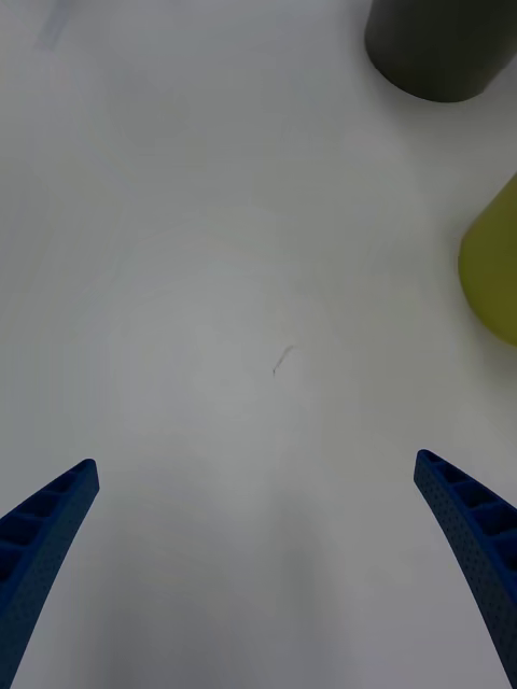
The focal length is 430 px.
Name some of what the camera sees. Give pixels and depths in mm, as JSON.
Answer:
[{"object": "gray bin", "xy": [442, 48], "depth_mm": 394}]

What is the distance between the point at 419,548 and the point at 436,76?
44.4 cm

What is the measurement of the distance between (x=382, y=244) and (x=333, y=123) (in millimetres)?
141

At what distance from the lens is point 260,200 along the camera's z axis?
1.272 ft

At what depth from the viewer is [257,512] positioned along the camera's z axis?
0.313m

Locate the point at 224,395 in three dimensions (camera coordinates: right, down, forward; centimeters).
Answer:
(-2.3, 3.8, 33.3)

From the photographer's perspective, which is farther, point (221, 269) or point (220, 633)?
point (221, 269)

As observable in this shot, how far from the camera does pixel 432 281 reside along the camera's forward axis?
389 mm

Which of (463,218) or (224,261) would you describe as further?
(463,218)

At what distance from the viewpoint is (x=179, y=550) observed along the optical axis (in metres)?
0.299

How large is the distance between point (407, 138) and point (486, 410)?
28.2 centimetres

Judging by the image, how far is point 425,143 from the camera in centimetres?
43.2

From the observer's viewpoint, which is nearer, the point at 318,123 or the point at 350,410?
the point at 350,410

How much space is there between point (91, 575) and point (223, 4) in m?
0.557

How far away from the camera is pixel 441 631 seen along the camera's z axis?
0.309m

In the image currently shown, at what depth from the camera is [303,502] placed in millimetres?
319

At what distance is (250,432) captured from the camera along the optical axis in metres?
0.328

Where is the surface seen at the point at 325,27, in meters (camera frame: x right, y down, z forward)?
(0.079, -0.354, 0.461)
